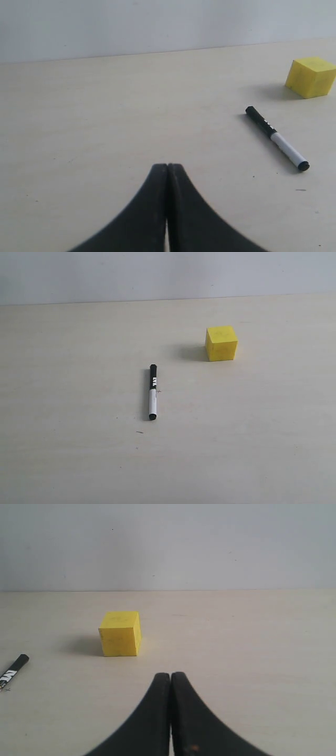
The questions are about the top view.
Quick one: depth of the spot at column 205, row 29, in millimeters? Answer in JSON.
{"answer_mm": 693}

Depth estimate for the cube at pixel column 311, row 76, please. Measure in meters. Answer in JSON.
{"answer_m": 0.502}

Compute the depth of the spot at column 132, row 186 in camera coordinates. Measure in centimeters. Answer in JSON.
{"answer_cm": 32.6}

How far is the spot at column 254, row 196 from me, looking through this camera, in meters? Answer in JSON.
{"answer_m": 0.318}

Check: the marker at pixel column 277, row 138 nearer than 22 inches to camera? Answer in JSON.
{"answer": true}

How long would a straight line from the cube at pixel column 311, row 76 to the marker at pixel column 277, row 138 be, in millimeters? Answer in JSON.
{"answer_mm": 189}

